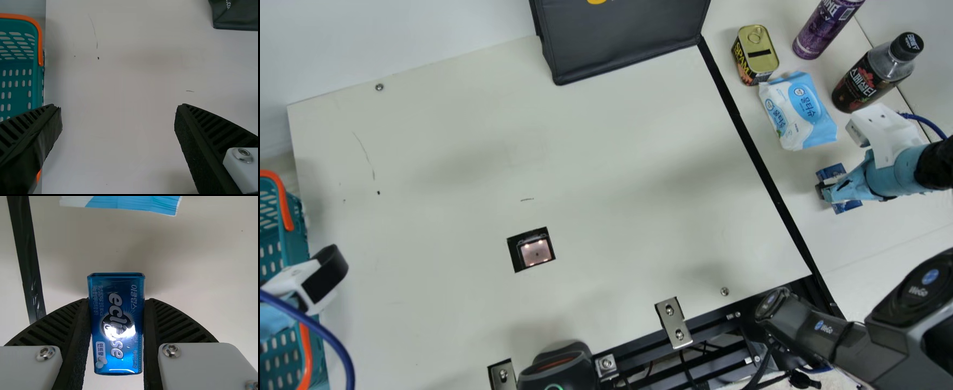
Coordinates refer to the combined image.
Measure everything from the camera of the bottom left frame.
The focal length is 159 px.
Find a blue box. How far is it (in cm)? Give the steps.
Pixel: (117, 337)
Endpoints: (116, 272), (116, 375)
Apparent size = 375 - 272 = 103 px
Physical size: about 7.4 cm
Depth = focal length * physical size / apparent size = 159 * 7.4 / 103 = 11.4 cm
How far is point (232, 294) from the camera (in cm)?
16.2
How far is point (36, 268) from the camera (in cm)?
15.0
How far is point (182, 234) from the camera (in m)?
0.15
